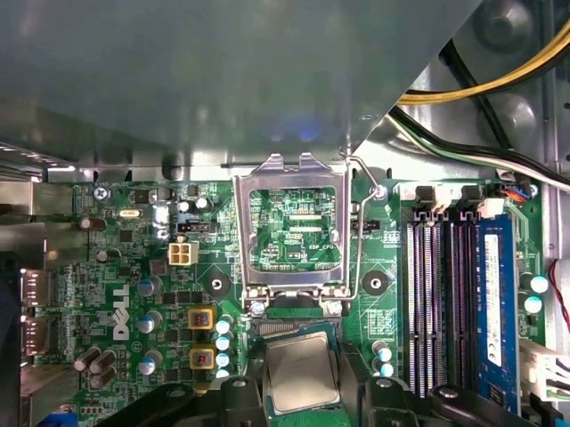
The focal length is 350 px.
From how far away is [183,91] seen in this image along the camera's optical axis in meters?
0.083

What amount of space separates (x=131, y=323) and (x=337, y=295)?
10.0 centimetres

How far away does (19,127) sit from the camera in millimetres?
110

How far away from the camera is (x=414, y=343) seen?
163mm

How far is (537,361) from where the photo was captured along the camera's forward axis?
5.69 inches

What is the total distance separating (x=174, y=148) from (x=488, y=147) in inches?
5.73

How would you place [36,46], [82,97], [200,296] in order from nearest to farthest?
[36,46]
[82,97]
[200,296]

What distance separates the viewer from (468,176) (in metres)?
0.175

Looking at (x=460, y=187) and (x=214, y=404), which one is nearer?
(x=214, y=404)

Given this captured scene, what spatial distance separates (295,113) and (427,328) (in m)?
0.120

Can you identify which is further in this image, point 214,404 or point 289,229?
point 289,229

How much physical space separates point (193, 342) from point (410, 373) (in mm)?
103

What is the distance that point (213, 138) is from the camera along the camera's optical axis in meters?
0.125

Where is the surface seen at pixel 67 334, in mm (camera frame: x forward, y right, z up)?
(168, -105, -57)

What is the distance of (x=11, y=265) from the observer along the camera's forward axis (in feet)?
0.373

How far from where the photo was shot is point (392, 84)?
0.079 metres

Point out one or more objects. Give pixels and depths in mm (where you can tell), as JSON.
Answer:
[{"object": "cpu", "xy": [301, 375], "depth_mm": 157}, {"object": "thin wire lever", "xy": [359, 253]}, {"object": "green motherboard", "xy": [134, 267], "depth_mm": 169}, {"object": "blue module", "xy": [492, 302], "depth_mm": 145}]

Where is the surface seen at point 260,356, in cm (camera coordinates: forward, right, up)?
(14.1, -1.0, -5.6)
